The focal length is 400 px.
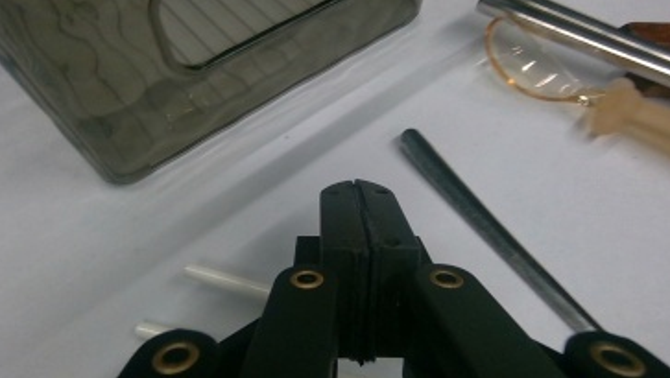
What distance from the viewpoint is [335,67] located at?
167 millimetres

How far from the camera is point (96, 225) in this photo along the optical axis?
0.127 metres

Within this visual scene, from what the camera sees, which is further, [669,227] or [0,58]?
[669,227]

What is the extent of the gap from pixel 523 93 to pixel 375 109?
6.1 centimetres

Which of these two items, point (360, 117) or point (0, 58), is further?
point (360, 117)

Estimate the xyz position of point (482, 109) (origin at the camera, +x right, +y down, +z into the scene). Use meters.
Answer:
(0.058, -0.031, 0.160)

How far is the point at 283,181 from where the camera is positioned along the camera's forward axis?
13.9 cm

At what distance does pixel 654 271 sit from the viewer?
130mm

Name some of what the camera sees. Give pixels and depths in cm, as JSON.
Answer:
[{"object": "white chopsticks", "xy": [222, 279], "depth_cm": 12.1}]

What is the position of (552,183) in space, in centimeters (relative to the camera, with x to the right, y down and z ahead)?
(7.7, -0.2, 14.5)

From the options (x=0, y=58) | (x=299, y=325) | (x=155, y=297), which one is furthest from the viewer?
(x=155, y=297)

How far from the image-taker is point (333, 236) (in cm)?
8.0

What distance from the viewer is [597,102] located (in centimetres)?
15.5

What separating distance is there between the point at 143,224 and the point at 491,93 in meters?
0.141

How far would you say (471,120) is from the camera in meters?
0.157

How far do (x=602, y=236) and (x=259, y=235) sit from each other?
113mm

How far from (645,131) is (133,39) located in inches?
6.76

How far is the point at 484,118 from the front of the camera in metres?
0.158
